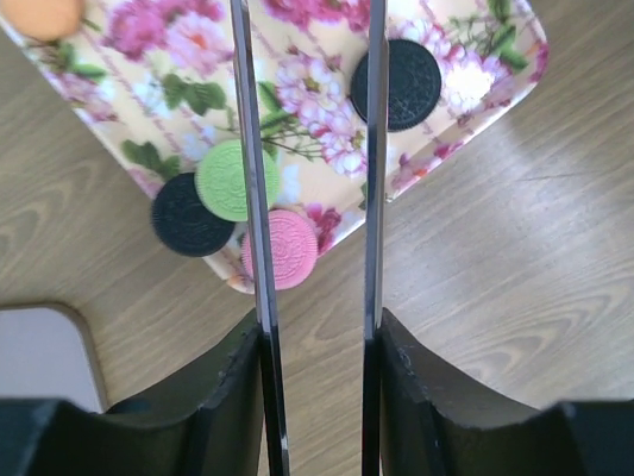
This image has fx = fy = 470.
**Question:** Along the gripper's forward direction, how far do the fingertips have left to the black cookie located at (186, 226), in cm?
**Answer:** 9.3 cm

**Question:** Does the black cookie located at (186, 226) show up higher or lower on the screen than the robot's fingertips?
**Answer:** Higher

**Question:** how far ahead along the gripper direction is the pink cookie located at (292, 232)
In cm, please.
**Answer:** 9.7 cm

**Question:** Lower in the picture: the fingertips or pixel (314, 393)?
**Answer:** Pixel (314, 393)

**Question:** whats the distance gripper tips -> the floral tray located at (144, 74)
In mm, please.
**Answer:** 190 mm

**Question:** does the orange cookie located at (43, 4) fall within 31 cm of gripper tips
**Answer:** Yes

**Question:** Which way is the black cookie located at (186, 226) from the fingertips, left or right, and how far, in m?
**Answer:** 0.073 m to the left

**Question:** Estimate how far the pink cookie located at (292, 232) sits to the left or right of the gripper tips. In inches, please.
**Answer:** 0.7 in to the left

